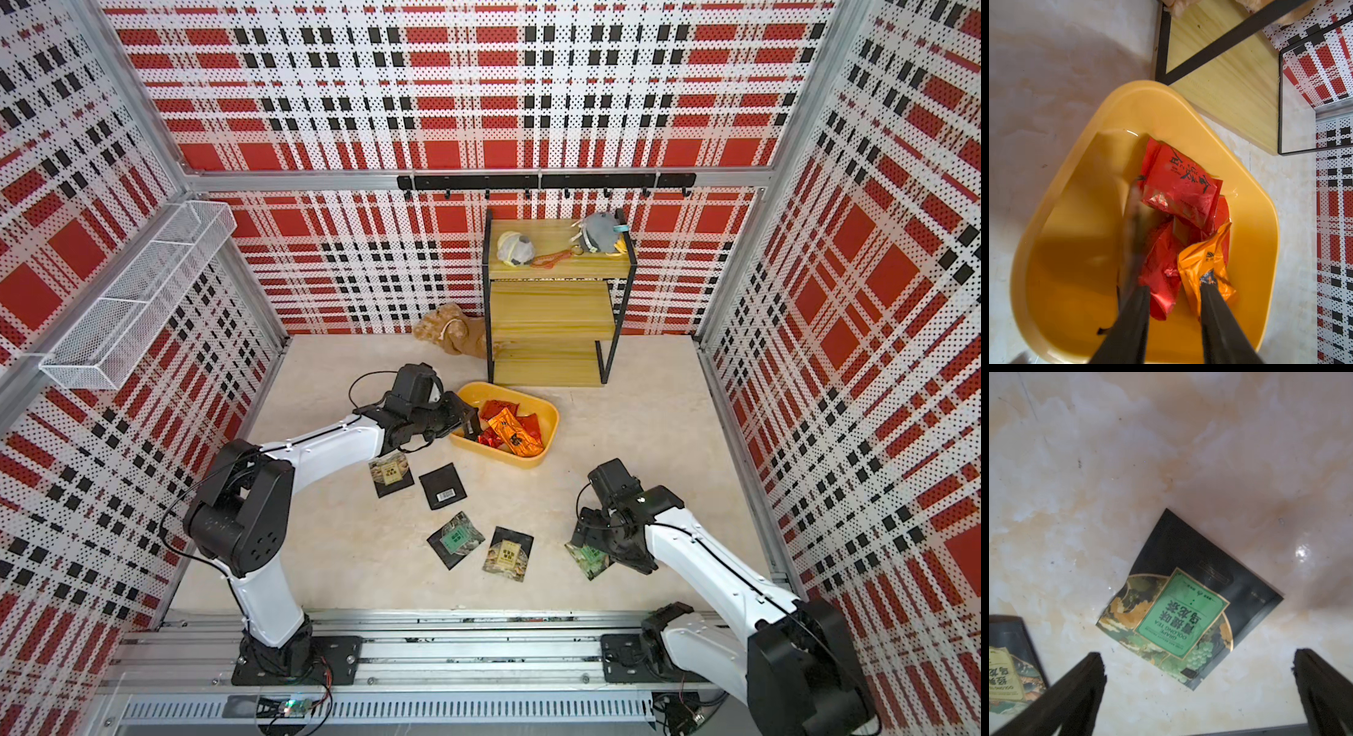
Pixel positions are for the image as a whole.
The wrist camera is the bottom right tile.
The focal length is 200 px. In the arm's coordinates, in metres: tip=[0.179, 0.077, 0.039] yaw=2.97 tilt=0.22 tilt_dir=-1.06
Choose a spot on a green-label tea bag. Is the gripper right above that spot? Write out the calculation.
Green-label tea bag: at (1182, 611)
Spot straight below the gripper: (1206, 621)
Offset right in the image: about -0.014 m
Offset up in the image: about 0.006 m
Image right, in the arm's axes = (cos(yaw), sin(yaw)) = (cos(2.97), sin(2.97)) = (-0.985, 0.171)
Image up, in the arm's axes = (-sin(yaw), cos(yaw)) = (-0.171, -0.985)
Move = offset right * image right + offset up * image up = -0.014 * (-0.985, 0.171) + 0.006 * (-0.171, -0.985) = (0.013, -0.008) m
New position = tip + move = (0.179, 0.077) + (0.013, -0.008) = (0.192, 0.069) m
Length of the move = sqrt(0.013^2 + (-0.008)^2) = 0.015 m
Lined up (within 0.02 m)? 0.015 < 0.02, so yes
